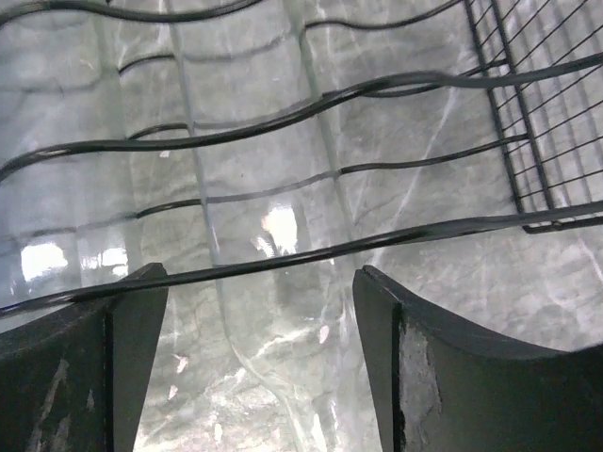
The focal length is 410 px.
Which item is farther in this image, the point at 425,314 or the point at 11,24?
the point at 11,24

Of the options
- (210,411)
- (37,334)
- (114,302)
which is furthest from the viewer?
(210,411)

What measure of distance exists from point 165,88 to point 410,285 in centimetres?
17.7

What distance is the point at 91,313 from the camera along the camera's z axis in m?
0.093

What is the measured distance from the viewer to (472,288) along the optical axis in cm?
22.6

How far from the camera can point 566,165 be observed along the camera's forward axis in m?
0.234

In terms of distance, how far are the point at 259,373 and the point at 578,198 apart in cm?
19.9

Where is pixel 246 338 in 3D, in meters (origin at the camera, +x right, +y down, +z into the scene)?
(-0.030, 0.060, 0.219)

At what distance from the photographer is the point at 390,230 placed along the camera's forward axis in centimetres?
22.7

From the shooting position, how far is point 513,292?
22.7cm

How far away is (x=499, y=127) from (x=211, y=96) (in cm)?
16.4

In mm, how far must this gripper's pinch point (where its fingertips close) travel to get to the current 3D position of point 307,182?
92

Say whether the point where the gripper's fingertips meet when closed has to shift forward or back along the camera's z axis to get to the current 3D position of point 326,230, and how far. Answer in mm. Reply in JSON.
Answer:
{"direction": "forward", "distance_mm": 77}

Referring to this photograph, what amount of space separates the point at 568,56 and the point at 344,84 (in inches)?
5.07

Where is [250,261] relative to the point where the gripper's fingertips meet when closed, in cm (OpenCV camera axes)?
(-1.3, 0.1, 7.4)

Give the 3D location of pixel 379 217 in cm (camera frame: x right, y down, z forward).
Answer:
(4.2, -0.5, 22.8)

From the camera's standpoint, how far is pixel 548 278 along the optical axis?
0.750 feet

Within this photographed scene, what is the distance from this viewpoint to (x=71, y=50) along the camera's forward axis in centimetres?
23.0

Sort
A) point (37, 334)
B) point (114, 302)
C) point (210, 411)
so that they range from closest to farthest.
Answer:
point (37, 334)
point (114, 302)
point (210, 411)

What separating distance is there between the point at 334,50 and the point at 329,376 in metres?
0.182

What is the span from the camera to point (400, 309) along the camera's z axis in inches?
3.89

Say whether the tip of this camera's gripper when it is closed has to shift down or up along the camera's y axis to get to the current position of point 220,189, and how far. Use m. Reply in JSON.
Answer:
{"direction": "up", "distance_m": 0.038}

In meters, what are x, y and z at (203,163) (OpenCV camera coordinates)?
(-0.056, -0.035, 0.227)

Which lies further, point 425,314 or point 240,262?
point 240,262

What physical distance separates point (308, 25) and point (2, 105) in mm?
185

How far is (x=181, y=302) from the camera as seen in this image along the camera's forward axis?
219 mm
